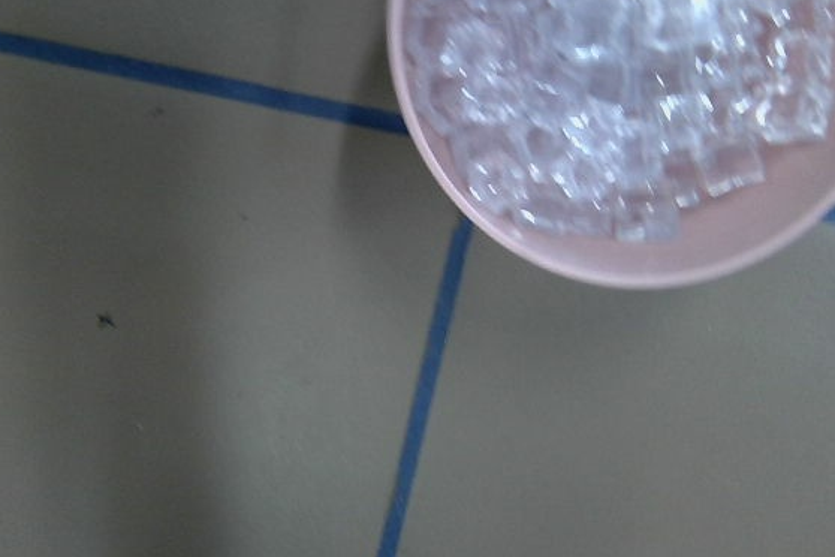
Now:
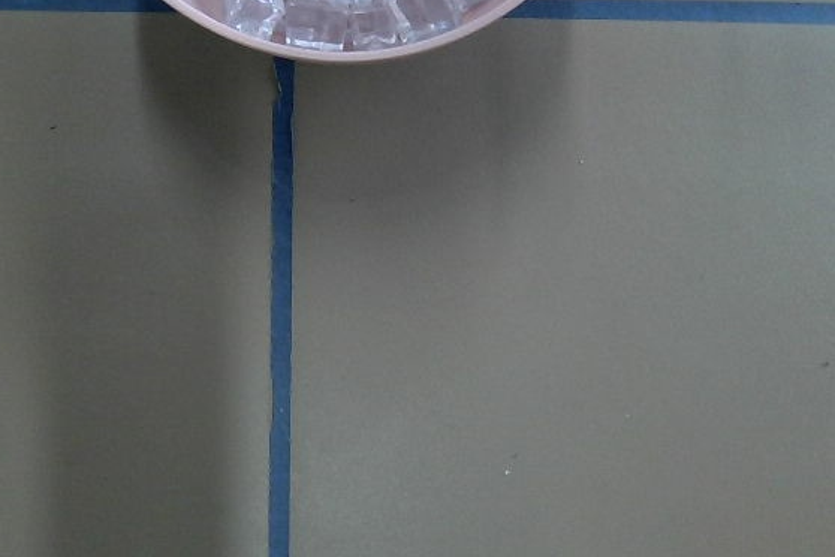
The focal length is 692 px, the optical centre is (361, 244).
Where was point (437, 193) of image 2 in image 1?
[578, 335]
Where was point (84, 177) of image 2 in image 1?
[265, 268]
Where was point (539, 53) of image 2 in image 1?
hidden
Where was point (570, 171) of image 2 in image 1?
[695, 334]
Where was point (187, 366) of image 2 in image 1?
[326, 450]
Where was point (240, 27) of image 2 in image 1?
[482, 203]
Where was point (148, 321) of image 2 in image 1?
[299, 406]
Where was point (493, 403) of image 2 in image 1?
[583, 519]
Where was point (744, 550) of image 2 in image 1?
out of view
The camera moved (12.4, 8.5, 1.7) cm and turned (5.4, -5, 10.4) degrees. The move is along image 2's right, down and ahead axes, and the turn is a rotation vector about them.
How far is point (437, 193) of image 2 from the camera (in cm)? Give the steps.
In image 1: (578, 335)
Lens distortion: small
With the camera's turn undone = (578, 335) rotated by (-5.4, 5, -10.4) degrees = (670, 358)
Disparity in x = 670 - 437 = 233 px
Pixels from centre = 670 - 361 = 309 px
Depth = (focal length · move right - pixels from centre · move ahead) / disparity = (692 · 12.4 - 309 · 1.7) / 233 = (8580.8 - 525.3) / 233 = 8055.5 / 233 = 34.6 cm
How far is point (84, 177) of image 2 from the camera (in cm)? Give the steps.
In image 1: (265, 268)
Lens distortion: small
With the camera's turn undone = (265, 268) rotated by (-5.4, 5, -10.4) degrees = (337, 344)
Disparity in x = 337 - 84 = 253 px
Pixels from centre = 337 - 361 = -24 px
Depth = (focal length · move right - pixels from centre · move ahead) / disparity = (692 · 12.4 - (-24) · 1.7) / 253 = (8580.8 - (-40.8)) / 253 = 8621.6 / 253 = 34.1 cm
